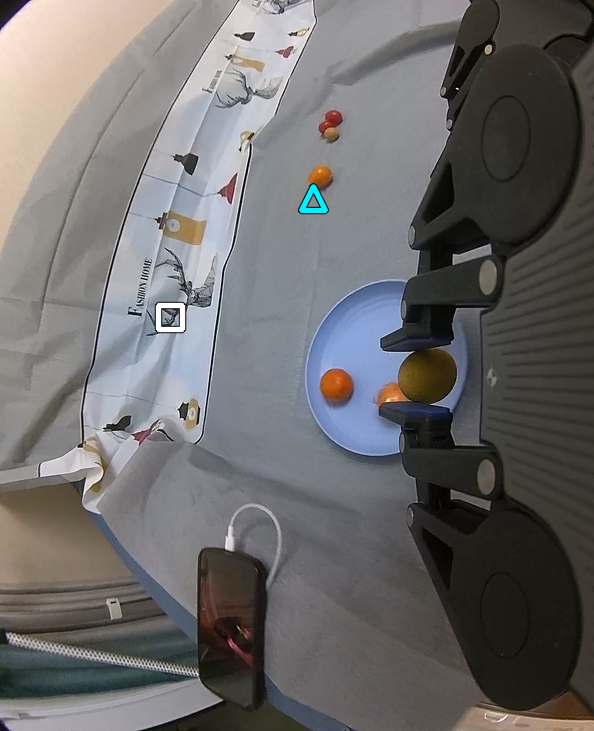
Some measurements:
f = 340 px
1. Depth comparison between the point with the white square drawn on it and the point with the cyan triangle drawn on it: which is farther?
The point with the white square drawn on it.
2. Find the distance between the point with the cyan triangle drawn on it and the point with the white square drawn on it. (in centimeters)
36.4 cm.
